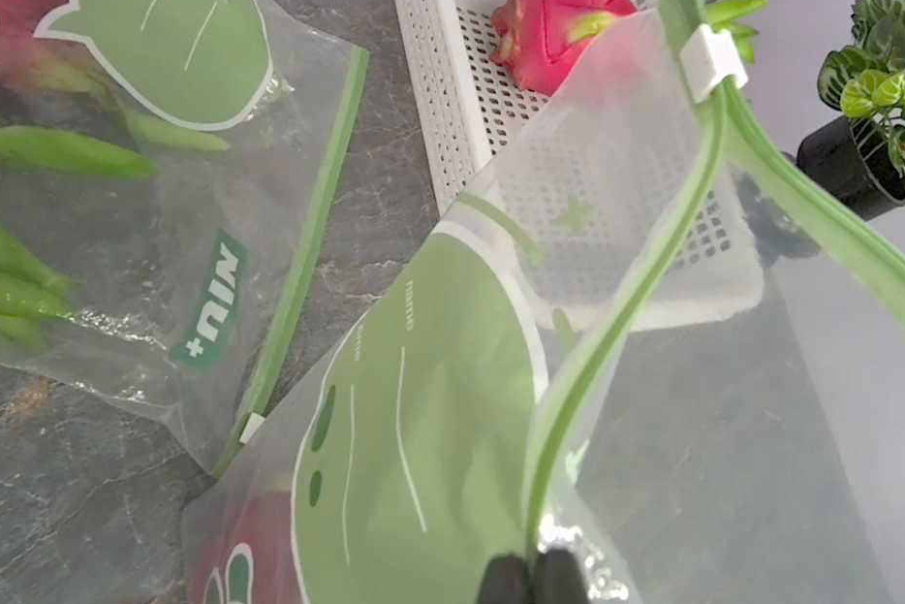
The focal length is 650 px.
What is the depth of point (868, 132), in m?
0.568
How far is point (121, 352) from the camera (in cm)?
28.6
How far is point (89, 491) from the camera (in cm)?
29.9
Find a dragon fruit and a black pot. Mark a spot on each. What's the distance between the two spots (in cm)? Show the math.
Dragon fruit: at (547, 20), depth ≈ 52.8 cm
Black pot: at (858, 174), depth ≈ 55.5 cm
Gap across the image ≈ 28.7 cm
Depth gap = 55.5 - 52.8 = 2.7 cm
Straight-line distance = √(gap across the image² + depth gap²) = √(28.7² + 2.7²) = 28.8 cm
